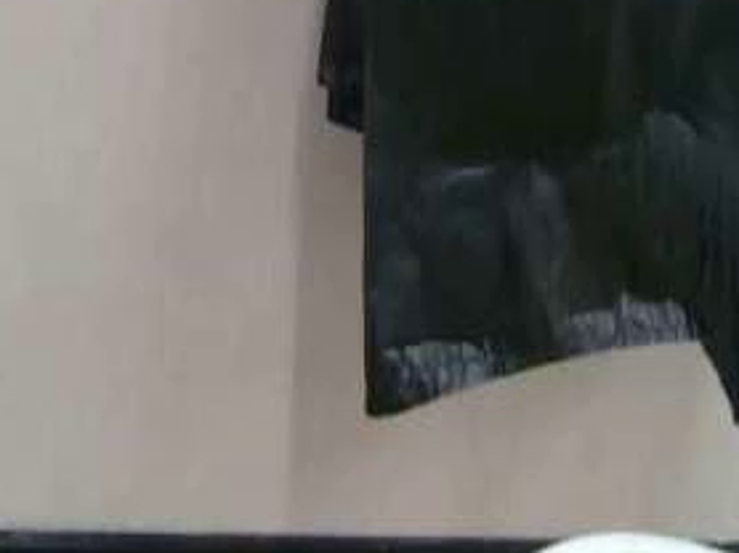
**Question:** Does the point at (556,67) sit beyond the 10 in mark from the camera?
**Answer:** Yes.

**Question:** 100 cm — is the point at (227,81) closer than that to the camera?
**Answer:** Yes.

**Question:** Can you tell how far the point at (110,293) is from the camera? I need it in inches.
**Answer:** Looks like 23.4 in.

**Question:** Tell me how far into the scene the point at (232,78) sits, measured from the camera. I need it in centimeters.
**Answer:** 55.2 cm from the camera.

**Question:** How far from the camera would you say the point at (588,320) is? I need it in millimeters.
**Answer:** 569 mm.

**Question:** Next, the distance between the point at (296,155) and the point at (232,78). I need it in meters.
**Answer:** approx 0.063 m

